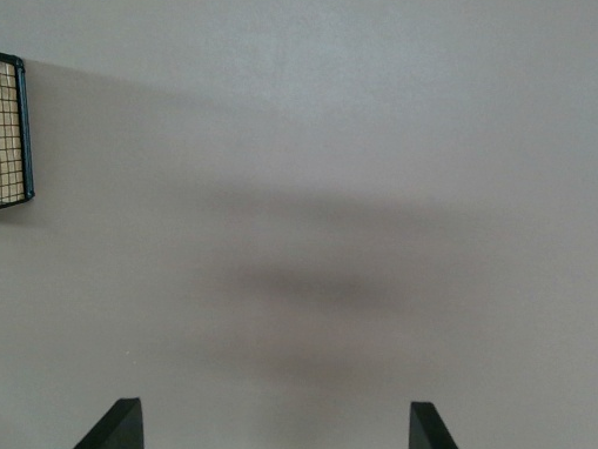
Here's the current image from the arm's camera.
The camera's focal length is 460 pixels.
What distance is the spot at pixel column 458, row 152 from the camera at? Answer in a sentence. I'd estimate 0.508 m.
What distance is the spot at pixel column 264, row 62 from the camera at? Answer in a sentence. I'd estimate 0.498 m.
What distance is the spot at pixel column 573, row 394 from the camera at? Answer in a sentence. I'd estimate 0.567 m.
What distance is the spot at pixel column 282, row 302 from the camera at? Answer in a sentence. I'd estimate 0.558 m.
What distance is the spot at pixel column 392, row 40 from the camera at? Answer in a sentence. I'd estimate 0.486 m.
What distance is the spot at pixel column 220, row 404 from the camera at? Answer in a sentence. I'd estimate 0.595 m.
